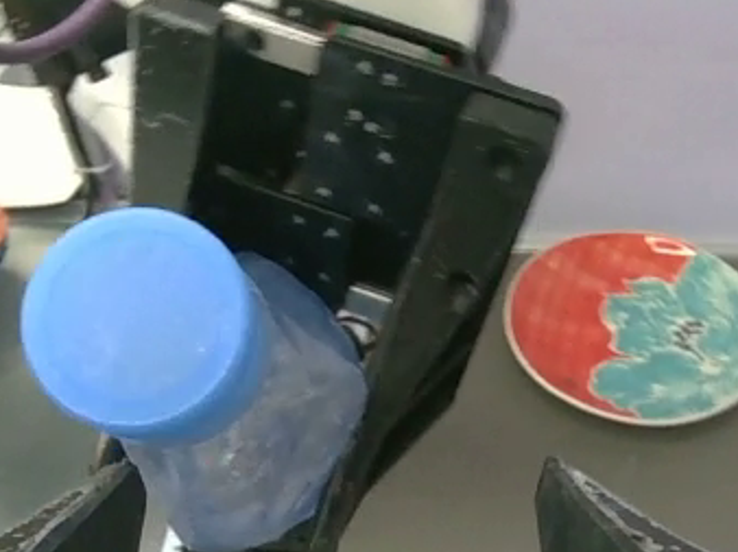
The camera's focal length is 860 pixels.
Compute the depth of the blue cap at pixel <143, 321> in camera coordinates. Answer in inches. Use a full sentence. The camera sees the blue cap at pixel <143, 321> at a depth of 4.5 in.
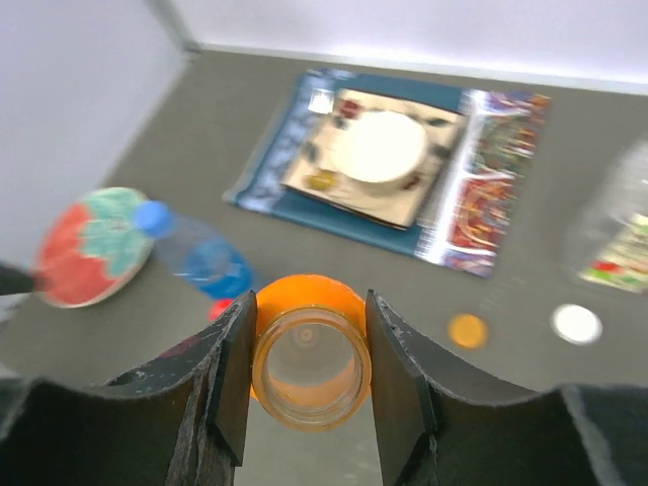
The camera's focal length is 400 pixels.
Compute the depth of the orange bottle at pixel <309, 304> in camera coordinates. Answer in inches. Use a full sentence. The camera sees the orange bottle at pixel <309, 304> at a depth of 5.2 in.
